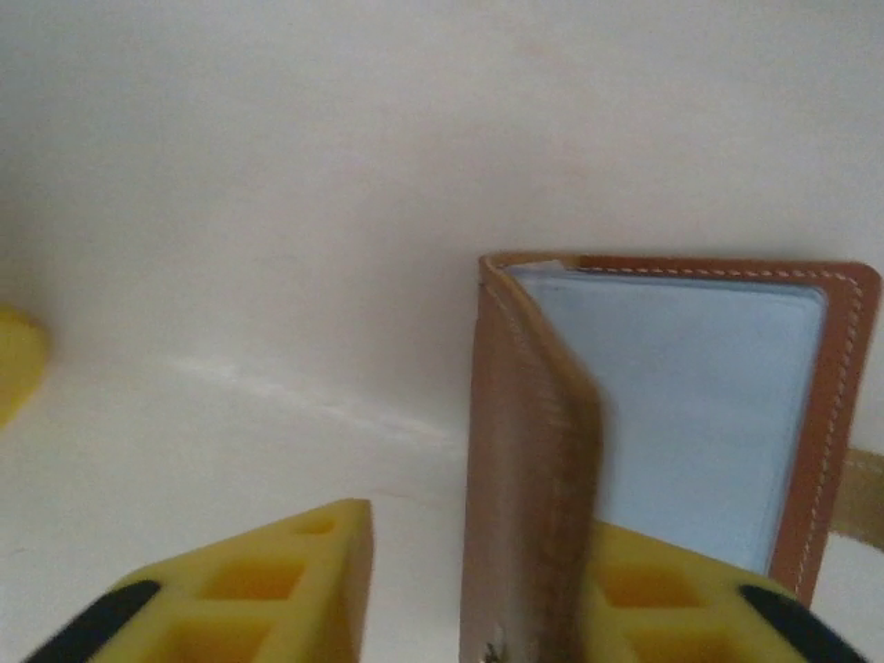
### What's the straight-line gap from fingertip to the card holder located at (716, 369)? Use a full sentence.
The straight-line distance between the gripper tips and the card holder is 7.4 centimeters.

